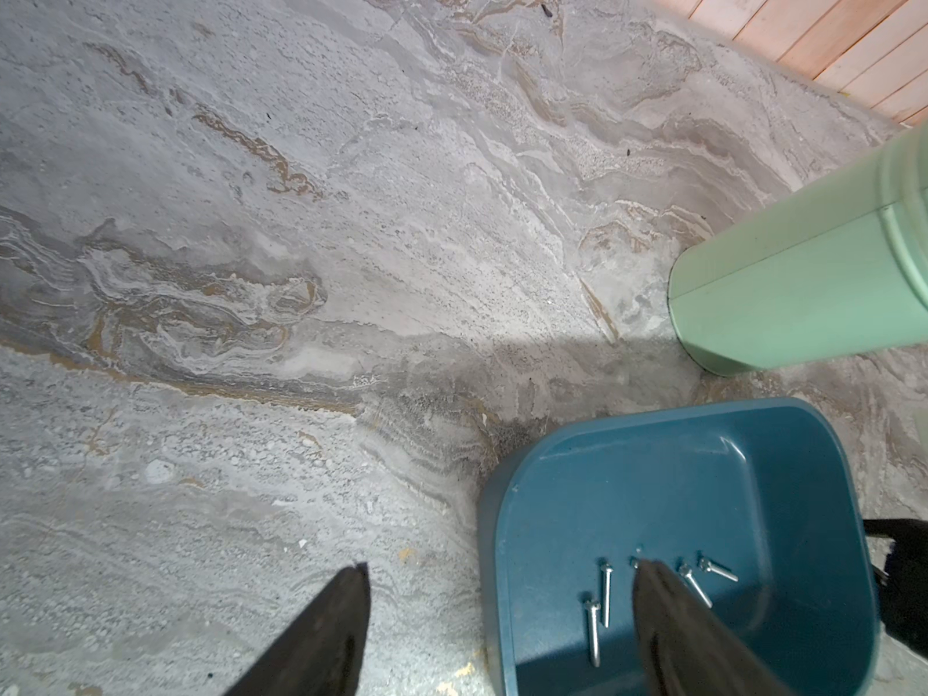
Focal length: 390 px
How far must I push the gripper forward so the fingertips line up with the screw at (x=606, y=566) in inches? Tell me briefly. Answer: 3.8 inches from the fingertips.
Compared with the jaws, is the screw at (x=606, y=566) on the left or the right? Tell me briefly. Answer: The screw at (x=606, y=566)? right.
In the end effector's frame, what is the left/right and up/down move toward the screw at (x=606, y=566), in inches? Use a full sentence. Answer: Move the gripper 2.5 inches to the right and 5.0 inches down.
